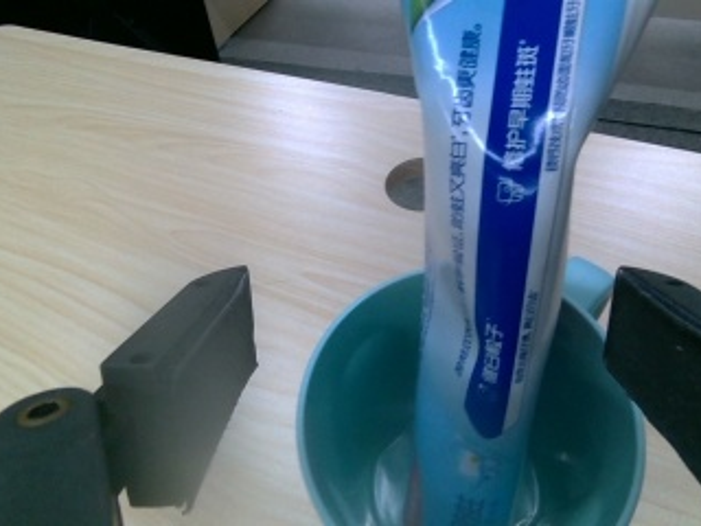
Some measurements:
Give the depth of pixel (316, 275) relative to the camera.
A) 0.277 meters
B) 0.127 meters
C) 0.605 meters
A
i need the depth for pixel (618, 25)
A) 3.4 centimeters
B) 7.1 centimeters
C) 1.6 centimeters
B
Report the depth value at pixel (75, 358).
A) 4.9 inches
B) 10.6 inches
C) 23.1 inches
B
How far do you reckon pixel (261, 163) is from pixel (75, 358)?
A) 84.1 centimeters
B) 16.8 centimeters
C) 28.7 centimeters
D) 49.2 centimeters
B
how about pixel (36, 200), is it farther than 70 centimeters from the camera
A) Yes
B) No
B
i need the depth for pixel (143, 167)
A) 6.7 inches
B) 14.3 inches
B
